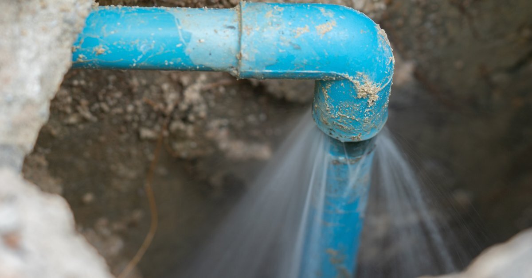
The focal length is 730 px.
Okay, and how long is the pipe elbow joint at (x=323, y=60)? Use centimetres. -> 7.3 centimetres
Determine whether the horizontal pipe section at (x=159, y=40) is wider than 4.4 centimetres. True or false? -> false
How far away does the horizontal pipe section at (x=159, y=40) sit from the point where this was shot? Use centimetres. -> 28.4 centimetres
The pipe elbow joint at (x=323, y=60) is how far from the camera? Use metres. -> 0.295 metres
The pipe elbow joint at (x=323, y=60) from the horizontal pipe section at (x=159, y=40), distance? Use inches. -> 2.6 inches
